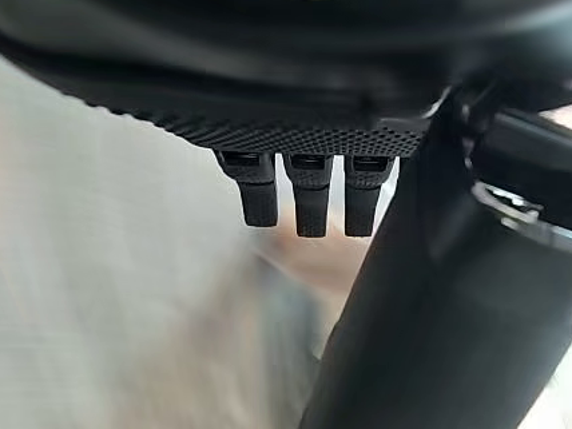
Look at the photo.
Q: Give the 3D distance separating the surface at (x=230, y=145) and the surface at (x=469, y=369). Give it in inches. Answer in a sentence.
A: My estimate is 2.8 inches.
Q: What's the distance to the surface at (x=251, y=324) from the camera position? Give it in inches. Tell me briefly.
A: Maybe 35.2 inches.
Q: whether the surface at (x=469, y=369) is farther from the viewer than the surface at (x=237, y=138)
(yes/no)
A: no
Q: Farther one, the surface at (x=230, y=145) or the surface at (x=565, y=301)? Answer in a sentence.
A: The surface at (x=230, y=145) is the farther one.
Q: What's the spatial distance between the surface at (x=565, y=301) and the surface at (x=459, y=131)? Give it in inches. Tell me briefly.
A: Approximately 1.2 inches.
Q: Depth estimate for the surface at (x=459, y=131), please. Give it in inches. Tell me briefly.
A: Roughly 2.3 inches from the viewpoint.
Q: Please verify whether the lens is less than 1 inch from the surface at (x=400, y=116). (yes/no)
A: no
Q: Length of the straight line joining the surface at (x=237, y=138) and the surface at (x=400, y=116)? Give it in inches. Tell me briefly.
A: About 1.6 inches apart.
